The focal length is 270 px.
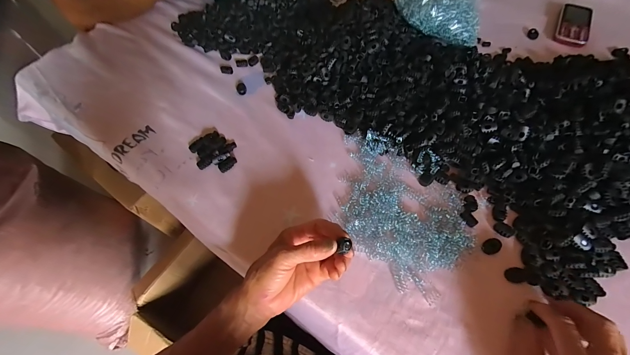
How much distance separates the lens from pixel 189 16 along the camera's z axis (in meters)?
0.639

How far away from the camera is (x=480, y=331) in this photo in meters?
0.293

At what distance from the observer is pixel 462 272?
12.72 inches

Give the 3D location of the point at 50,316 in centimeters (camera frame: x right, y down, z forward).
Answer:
(-55.4, 29.0, 56.4)

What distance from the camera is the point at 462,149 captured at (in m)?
0.391

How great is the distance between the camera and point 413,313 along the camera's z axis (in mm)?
305

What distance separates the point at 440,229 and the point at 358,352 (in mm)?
175

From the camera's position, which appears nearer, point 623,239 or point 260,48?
point 623,239

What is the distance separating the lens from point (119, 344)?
28.91 inches

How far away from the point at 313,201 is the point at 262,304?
148mm

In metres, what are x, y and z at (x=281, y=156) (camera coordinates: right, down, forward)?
(-0.052, -0.032, 0.416)

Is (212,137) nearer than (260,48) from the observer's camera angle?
Yes

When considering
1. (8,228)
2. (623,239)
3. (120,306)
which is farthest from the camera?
(120,306)

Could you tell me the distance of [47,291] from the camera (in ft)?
1.716

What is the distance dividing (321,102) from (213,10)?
36.0 centimetres

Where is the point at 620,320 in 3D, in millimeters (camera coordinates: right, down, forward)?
(329, 154, 291)

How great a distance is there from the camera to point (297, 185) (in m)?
0.390

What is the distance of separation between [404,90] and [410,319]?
335mm

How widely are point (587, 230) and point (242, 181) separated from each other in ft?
1.448

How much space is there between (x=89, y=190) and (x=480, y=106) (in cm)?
86.1

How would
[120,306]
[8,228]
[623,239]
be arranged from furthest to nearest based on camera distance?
[120,306] > [8,228] > [623,239]

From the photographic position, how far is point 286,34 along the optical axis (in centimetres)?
54.3

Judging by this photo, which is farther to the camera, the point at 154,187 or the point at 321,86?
the point at 321,86
